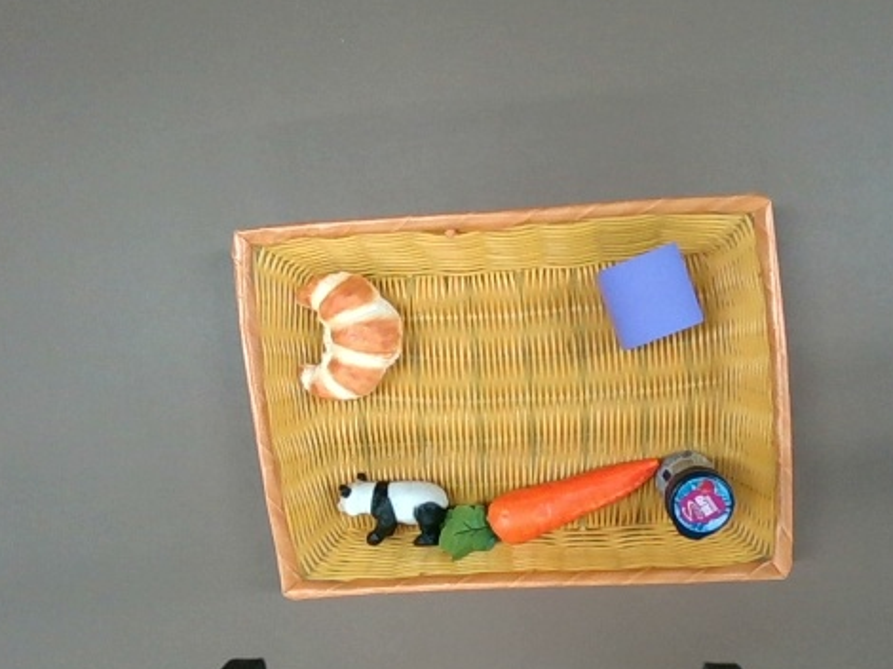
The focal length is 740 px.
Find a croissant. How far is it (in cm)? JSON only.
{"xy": [361, 325], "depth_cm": 56.0}
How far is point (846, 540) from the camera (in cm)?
61.4
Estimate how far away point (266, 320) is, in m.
0.568
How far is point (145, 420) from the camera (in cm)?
62.8
